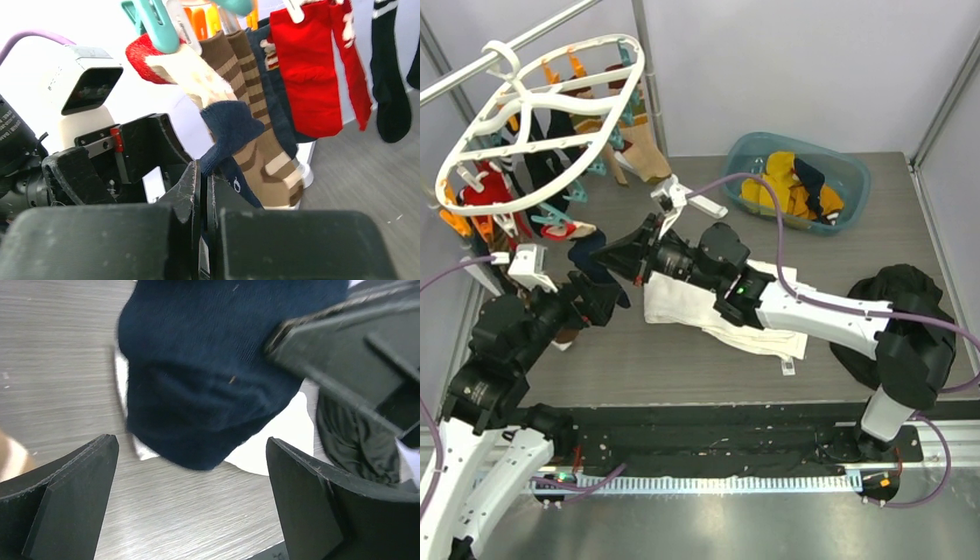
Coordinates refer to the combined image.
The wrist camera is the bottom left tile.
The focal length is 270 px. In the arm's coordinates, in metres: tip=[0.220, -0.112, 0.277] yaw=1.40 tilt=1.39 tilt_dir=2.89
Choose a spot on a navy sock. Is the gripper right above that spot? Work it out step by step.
Navy sock: at (211, 378)
Spot straight below the gripper: (191, 440)
Offset right in the image ≈ -0.019 m, after correcting for the viewing angle (in raw pixels, the point is right of the landing spot)
Offset up in the image ≈ -0.002 m
Image right, in the arm's axes = (cos(yaw), sin(yaw)) = (cos(1.40), sin(1.40)) = (0.170, 0.985)
Image up, in the arm's axes = (-sin(yaw), cos(yaw)) = (-0.985, 0.170)
Move = offset right · image right + offset up · image up = -0.019 · (0.170, 0.985) + (-0.002) · (-0.985, 0.170) = (-0.001, -0.019) m
Target = tip + move = (0.220, -0.112) + (-0.001, -0.019) = (0.219, -0.131) m
Length of the move = √((-0.001)² + (-0.019)²) = 0.019 m
Lined up (within 0.02 m)? 0.019 < 0.02, so yes
